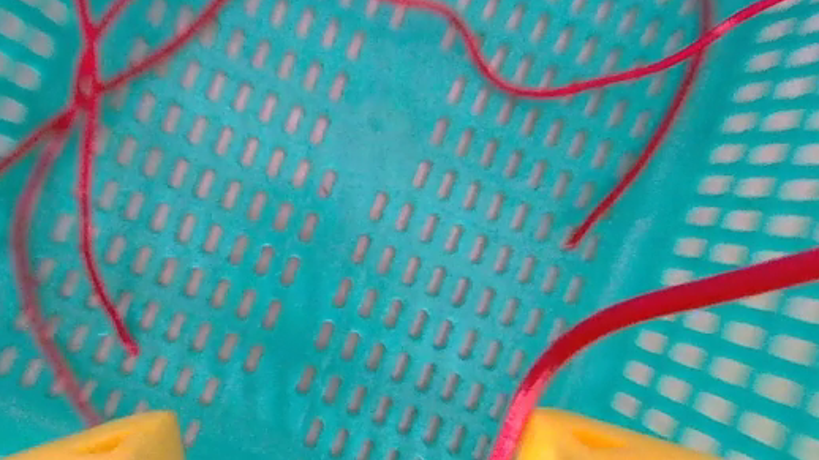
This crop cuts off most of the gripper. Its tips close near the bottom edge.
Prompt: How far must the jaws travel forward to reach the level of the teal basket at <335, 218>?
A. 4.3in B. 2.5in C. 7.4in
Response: A

